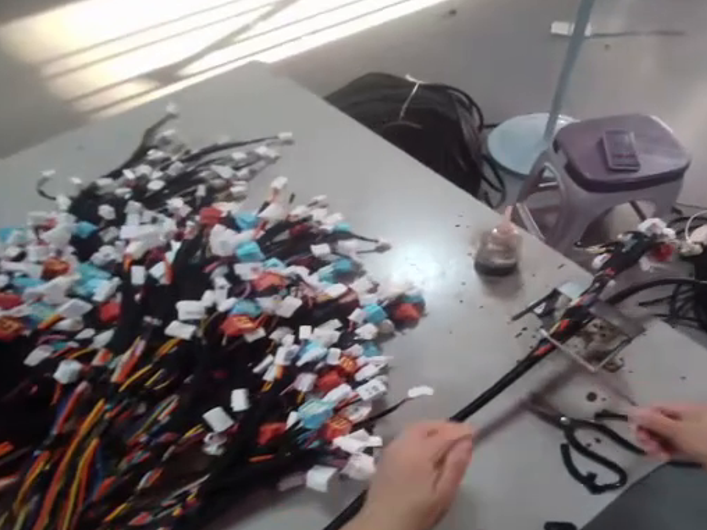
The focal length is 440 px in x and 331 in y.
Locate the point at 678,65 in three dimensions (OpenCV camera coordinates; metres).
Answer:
(1.463, -1.182, 1.981)

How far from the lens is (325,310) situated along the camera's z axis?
1.843ft

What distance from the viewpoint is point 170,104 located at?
0.985 metres

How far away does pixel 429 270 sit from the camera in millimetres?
663

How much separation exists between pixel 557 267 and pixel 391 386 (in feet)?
1.078

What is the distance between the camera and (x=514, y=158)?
161.0 cm

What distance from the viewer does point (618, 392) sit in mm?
485

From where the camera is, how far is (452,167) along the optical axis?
1582 mm

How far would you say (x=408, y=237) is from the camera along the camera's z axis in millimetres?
714

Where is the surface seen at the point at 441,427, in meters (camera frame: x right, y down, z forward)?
(0.081, 0.201, 0.378)

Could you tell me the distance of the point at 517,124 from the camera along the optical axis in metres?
1.613

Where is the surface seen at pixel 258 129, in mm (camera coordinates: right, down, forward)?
(-162, -315, 906)

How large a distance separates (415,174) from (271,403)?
53.2cm

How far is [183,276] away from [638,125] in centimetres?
112.8

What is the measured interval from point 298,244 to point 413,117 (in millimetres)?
1234

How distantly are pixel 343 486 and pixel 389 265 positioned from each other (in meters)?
0.410

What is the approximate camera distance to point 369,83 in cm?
184.7
